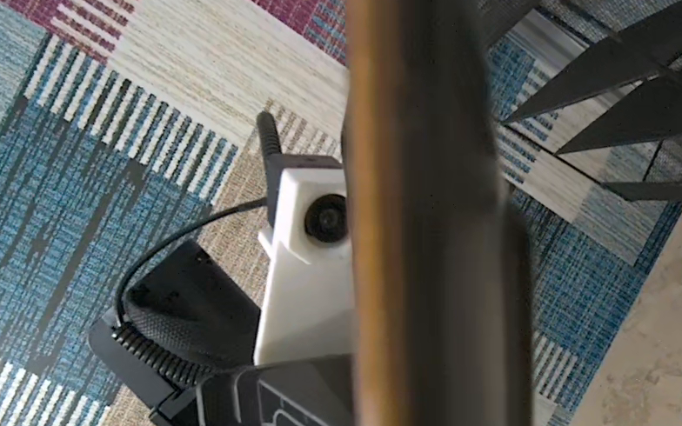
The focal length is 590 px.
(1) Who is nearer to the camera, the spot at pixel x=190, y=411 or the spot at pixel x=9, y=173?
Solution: The spot at pixel x=190, y=411
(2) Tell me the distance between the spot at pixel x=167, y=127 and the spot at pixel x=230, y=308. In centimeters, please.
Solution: Approx. 46.2cm
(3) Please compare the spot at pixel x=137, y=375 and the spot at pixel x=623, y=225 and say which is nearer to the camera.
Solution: The spot at pixel x=137, y=375
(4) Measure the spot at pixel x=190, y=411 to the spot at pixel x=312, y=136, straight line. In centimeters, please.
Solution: Approx. 48.1cm
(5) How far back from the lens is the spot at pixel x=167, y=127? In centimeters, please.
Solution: Approx. 74.9cm
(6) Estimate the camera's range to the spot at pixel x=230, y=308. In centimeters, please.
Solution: Approx. 32.4cm
